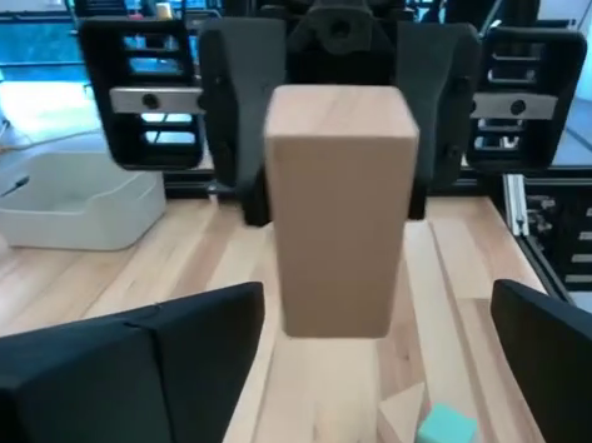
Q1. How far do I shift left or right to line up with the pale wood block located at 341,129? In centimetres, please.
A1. left by 1.0

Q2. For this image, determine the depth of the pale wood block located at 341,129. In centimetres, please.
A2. 8.6

